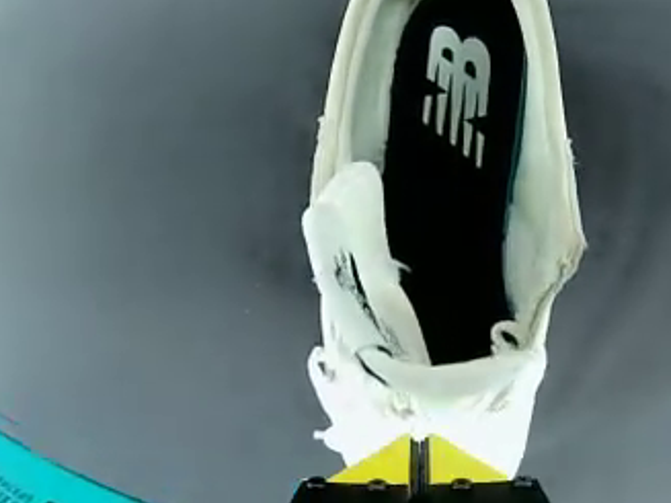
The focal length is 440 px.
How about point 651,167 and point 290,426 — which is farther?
point 290,426

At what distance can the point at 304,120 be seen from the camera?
22.6cm

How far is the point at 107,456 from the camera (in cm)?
31.4

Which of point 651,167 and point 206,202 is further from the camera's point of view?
point 206,202

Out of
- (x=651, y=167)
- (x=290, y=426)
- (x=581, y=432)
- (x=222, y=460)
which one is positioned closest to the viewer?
(x=651, y=167)

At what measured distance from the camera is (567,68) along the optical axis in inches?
7.27

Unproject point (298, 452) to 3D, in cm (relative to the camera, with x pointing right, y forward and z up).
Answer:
(-2.8, 25.7, -12.7)

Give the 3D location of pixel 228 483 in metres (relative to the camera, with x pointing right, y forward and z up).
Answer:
(-0.085, 0.279, -0.165)

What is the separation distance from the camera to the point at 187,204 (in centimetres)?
25.3

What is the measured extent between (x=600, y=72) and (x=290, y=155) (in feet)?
0.560

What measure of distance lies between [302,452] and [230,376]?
0.066 m

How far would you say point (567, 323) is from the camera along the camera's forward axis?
203 millimetres

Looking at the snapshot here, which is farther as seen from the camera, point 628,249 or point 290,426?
point 290,426

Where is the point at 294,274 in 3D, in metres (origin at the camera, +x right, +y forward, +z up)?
(-0.023, 0.239, -0.012)

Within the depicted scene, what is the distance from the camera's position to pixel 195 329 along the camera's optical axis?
0.263m

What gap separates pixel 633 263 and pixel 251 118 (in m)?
0.224

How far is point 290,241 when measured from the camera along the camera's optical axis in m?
0.238

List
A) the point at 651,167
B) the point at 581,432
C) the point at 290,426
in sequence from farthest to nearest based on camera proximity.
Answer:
the point at 290,426 > the point at 581,432 > the point at 651,167

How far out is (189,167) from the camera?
249 mm

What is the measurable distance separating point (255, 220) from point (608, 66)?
209mm

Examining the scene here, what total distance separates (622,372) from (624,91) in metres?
0.157

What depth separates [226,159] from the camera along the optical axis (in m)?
0.241

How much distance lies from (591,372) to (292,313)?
0.173 m
